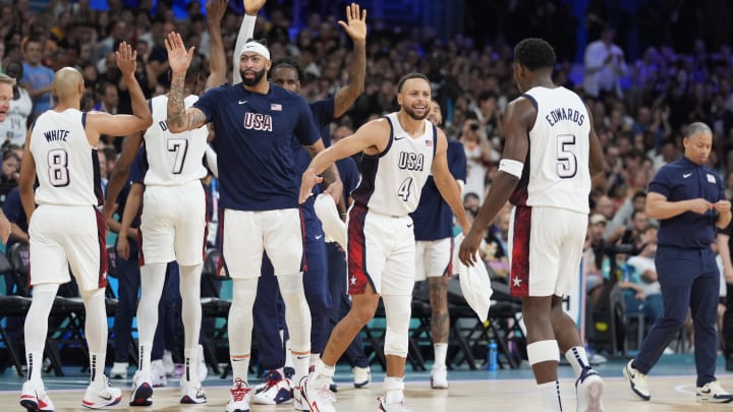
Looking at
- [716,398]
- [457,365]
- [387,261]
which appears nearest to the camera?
[387,261]

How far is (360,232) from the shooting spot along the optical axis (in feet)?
53.5

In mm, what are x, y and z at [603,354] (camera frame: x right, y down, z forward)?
(3231, 2029, 31797)

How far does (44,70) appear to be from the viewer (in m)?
29.7

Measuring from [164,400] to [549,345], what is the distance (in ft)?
14.6

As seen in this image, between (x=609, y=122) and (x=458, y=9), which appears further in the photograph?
(x=458, y=9)

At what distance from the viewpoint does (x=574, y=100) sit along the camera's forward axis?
15148 mm

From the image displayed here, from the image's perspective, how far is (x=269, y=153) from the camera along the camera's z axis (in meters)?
16.5

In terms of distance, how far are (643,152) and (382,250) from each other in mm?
27372

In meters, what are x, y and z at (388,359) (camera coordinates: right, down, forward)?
(0.15, 1.08, 16.34)

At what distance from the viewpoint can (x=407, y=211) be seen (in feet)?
54.3

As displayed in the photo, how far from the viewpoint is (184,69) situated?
15859 mm

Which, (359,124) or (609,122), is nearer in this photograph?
(359,124)

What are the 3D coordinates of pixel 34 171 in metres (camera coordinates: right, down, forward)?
(-2.39, -0.25, 16.72)

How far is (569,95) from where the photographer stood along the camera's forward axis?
1509 cm

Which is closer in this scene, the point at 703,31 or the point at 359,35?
the point at 359,35

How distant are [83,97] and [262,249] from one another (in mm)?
2005

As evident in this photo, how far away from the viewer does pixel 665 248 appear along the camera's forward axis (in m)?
20.7

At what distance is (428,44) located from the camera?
48.2 meters

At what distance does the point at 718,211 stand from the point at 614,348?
10.5 metres

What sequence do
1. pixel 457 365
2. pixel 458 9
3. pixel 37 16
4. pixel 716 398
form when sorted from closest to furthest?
pixel 716 398
pixel 457 365
pixel 37 16
pixel 458 9

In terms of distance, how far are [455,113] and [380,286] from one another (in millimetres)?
21187

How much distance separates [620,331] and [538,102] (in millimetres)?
16858
